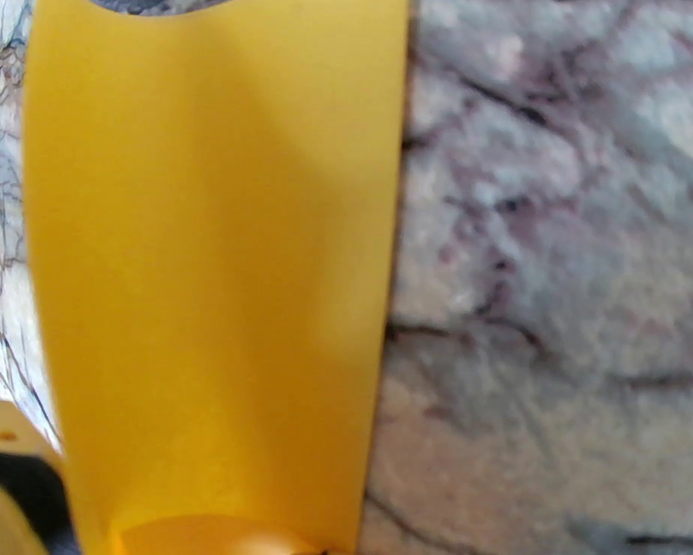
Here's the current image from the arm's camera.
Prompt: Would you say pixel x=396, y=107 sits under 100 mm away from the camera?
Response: Yes

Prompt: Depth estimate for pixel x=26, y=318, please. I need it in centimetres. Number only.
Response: 17.2

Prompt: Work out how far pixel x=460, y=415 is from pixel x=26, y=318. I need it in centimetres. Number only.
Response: 17.7

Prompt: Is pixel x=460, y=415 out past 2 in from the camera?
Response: Yes

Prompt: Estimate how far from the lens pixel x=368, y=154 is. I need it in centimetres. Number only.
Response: 6.8

